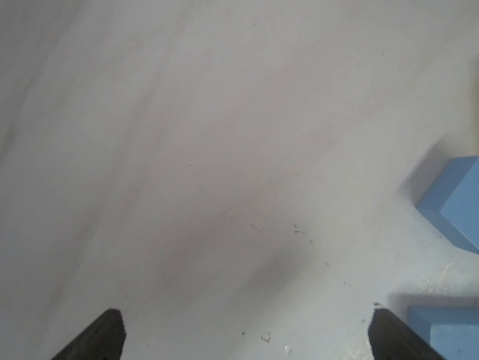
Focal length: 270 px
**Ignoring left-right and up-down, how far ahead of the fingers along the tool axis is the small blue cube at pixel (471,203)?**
3.6 cm

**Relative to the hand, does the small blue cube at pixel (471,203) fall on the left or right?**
right

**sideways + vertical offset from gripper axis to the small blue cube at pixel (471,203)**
right 9.7 cm, up 2.6 cm

